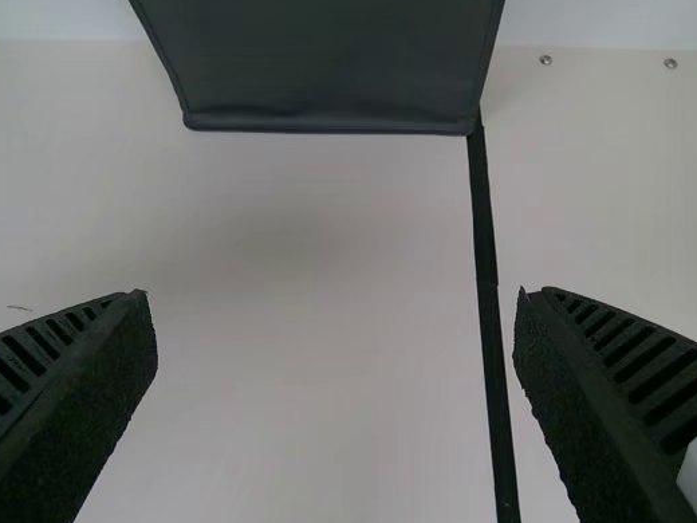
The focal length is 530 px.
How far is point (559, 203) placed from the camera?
0.498 m

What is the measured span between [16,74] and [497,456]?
24.42 inches

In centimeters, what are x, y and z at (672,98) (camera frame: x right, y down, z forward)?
(34.9, -17.6, 55.0)

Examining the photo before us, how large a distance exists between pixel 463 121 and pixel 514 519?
1.190ft

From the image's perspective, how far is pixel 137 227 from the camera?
500mm

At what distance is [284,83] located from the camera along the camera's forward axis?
1.626 feet

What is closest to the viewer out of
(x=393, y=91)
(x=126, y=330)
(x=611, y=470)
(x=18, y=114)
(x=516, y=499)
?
(x=611, y=470)

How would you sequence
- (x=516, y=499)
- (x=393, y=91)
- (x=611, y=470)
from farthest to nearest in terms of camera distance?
(x=393, y=91) → (x=516, y=499) → (x=611, y=470)

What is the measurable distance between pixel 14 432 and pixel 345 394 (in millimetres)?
366

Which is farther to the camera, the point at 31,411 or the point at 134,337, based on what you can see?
the point at 134,337

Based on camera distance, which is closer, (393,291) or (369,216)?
(393,291)

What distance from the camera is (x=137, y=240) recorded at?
1.621 feet

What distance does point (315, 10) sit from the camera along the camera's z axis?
42.4 cm

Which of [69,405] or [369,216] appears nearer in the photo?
[69,405]

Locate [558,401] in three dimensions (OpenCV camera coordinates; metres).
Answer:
(0.037, 0.025, 0.090)

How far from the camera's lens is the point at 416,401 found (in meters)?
0.423

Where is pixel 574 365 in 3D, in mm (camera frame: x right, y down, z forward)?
(37, 17, 85)

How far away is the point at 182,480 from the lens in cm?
40.3

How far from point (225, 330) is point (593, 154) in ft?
1.296

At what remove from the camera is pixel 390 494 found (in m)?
0.394

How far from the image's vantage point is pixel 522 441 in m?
0.407

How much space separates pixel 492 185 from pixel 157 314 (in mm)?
331

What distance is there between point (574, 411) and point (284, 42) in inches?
17.14
